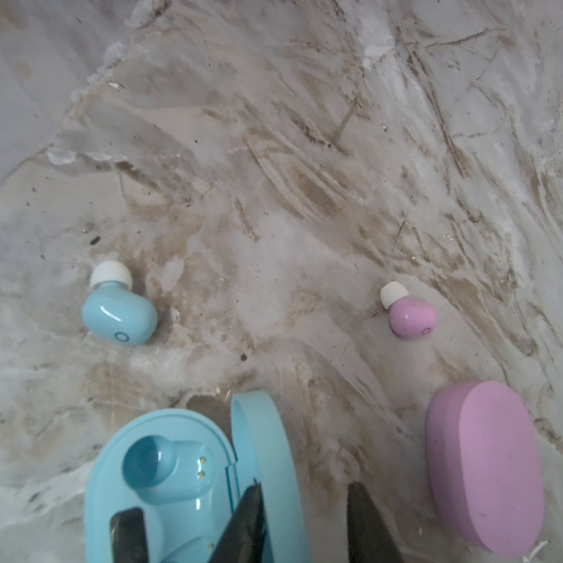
Looking through the camera, the pink charging case at (488, 465) is about 0.129 m away.
Side to side, the width of the pink charging case at (488, 465) is about 0.045 m.
The direct distance between the pink charging case at (488, 465) and the blue charging case at (167, 514) works out to 0.111 m.
